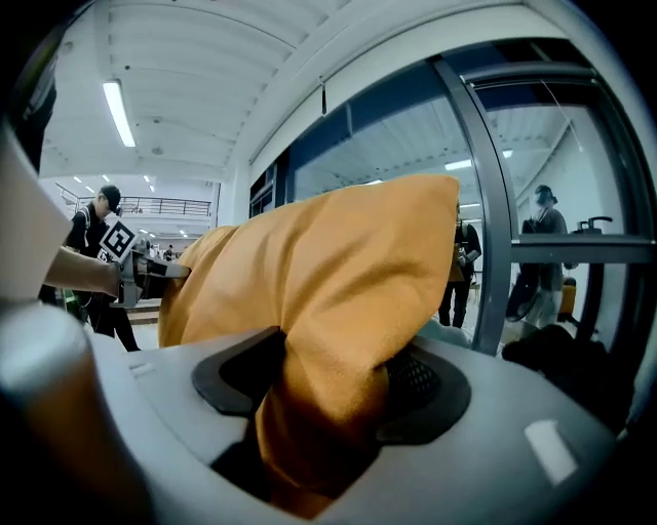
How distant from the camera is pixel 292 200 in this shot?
5.391 feet

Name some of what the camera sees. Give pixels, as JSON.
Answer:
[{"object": "pillow", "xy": [330, 378]}]

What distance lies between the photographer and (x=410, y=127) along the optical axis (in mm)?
1714

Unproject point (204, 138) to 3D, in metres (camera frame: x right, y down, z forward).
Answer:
(-1.936, -1.899, 1.678)

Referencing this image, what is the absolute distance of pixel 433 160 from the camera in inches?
92.41

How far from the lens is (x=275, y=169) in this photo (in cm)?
153.9

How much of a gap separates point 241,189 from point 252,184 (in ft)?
0.705

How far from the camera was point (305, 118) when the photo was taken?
1073mm

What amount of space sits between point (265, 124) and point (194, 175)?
2.090 meters

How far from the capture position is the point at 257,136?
161.6 cm

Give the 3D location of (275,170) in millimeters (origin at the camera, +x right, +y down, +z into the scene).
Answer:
(-581, -986, 1539)

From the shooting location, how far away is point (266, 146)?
1717 mm

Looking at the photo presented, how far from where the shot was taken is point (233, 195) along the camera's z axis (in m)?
2.075

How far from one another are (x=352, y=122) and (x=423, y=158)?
7.319ft
